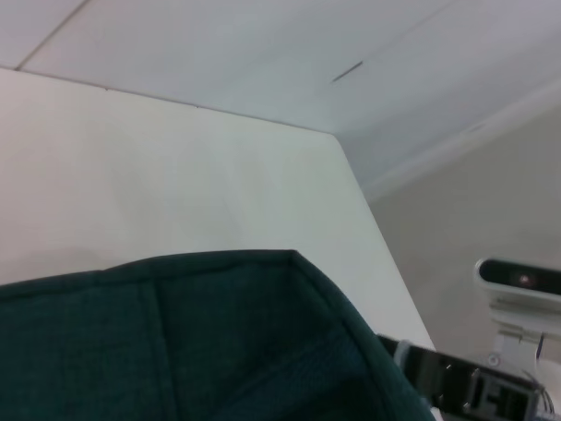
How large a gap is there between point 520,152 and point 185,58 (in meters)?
1.20

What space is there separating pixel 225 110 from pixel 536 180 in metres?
1.08

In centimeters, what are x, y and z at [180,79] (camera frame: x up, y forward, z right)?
(12.9, 55.6, -9.9)

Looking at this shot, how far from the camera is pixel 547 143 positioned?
1.45m

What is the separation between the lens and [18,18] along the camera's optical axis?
0.39m

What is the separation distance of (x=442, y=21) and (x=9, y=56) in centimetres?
47.2

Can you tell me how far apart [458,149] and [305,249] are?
0.89 m

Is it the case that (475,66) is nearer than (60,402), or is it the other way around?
(60,402)

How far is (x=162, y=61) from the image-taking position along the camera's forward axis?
0.51 metres

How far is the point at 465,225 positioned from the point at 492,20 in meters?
0.90

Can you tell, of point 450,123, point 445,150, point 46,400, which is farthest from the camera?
point 445,150

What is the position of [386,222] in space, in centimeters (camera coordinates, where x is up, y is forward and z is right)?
(-3.4, 165.0, 30.9)

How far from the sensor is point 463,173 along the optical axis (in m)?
1.54

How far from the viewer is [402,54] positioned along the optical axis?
28.24 inches

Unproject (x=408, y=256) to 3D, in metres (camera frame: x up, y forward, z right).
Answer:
(-0.132, 1.625, 0.368)

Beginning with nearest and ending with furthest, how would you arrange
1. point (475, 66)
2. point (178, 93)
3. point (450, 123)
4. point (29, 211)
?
point (29, 211) < point (178, 93) < point (475, 66) < point (450, 123)

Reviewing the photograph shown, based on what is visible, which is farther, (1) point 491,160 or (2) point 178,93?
(1) point 491,160

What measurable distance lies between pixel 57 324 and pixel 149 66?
0.26 meters

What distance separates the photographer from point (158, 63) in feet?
1.67

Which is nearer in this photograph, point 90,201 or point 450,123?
point 90,201

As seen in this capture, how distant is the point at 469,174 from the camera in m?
1.54

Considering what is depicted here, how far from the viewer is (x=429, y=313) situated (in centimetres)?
159.6

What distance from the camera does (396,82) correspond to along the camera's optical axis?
2.659 feet
